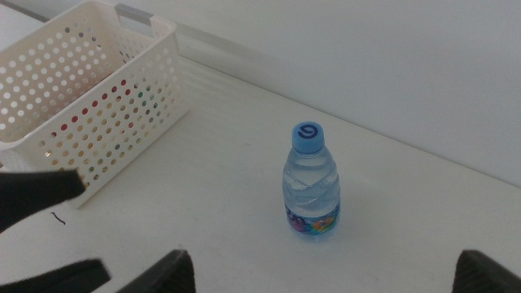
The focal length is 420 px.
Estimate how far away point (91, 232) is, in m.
0.54
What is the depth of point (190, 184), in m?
0.59
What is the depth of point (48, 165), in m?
0.49
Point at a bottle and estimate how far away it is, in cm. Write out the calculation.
Pixel: (312, 183)
Endpoints: (283, 181), (338, 181)
Apparent size = 338 − 283 = 55 px
Actual size ≈ 6.0 cm
Distance from the camera = focal length × actual size / apparent size = 420 × 6.0 / 55 = 45.8 cm
